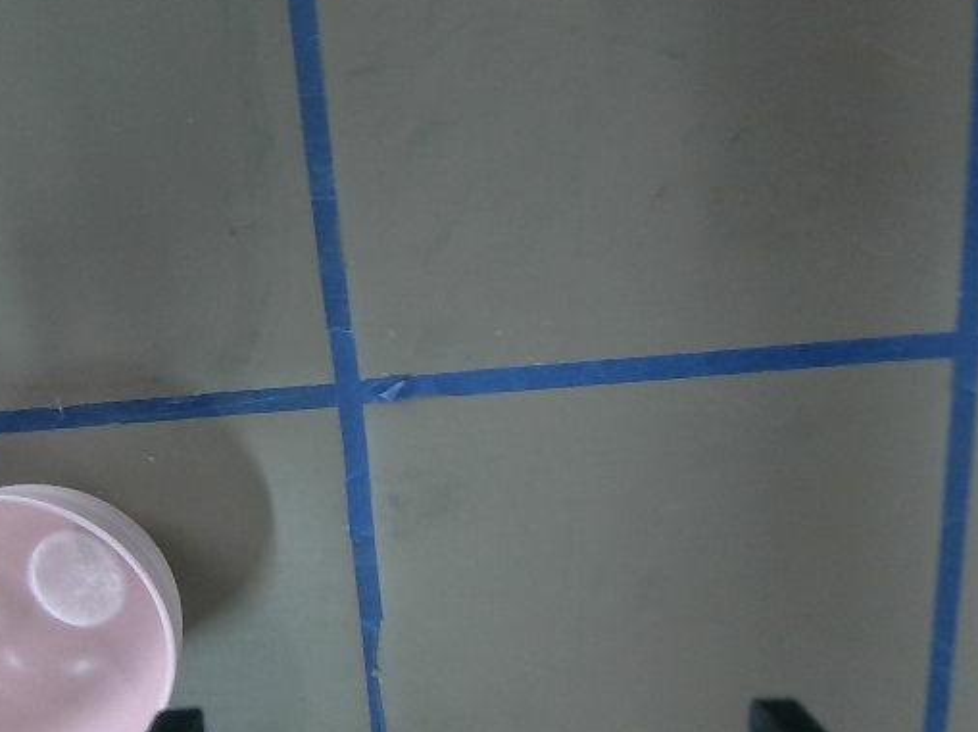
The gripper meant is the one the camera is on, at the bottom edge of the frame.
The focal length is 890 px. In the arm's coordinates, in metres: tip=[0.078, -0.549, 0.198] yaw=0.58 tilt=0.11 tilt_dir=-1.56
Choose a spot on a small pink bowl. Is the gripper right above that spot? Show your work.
Small pink bowl: at (24, 631)
Where the gripper would land: (468, 449)
Error right in the picture ≈ -0.197 m
Error up in the picture ≈ -0.084 m
Picture right, in the arm's axes = (cos(yaw), sin(yaw)) = (cos(0.58), sin(0.58)) = (0.836, 0.548)
Picture up, in the arm's axes = (-sin(yaw), cos(yaw)) = (-0.548, 0.836)
Move = error right * picture right + error up * picture up = -0.197 * (0.836, 0.548) + (-0.084) * (-0.548, 0.836) = (-0.119, -0.178) m
New position = tip + move = (0.078, -0.549) + (-0.119, -0.178) = (-0.041, -0.727) m
Distance to move = sqrt((-0.119)^2 + (-0.178)^2) = 0.214 m
Lined up (within 0.02 m)? 0.214 >= 0.02, so no
